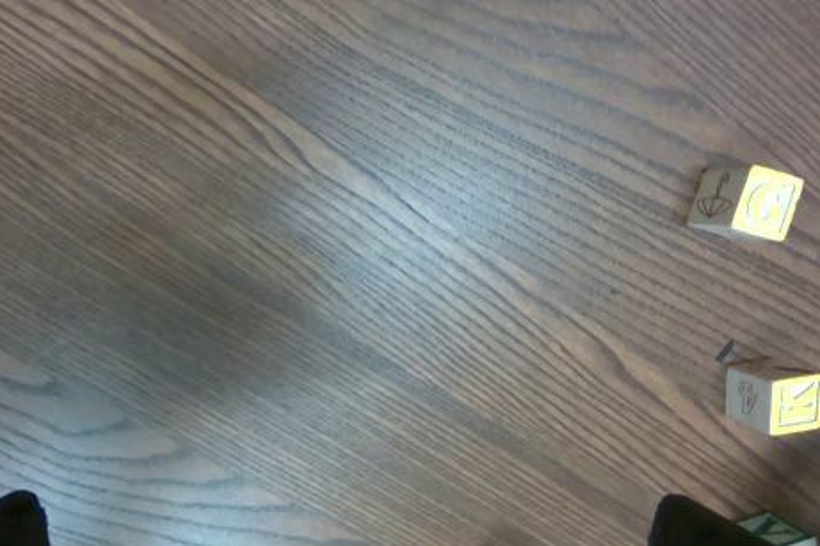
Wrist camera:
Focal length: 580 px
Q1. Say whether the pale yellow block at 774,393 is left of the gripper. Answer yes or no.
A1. No

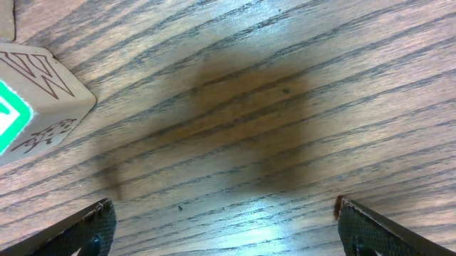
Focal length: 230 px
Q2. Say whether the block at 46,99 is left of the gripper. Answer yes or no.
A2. Yes

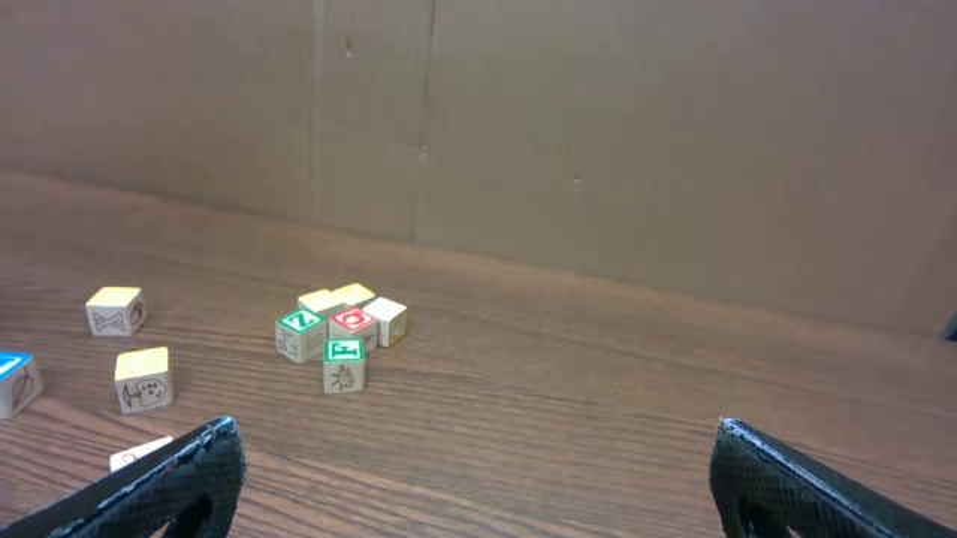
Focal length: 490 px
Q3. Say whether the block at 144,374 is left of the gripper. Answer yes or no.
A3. Yes

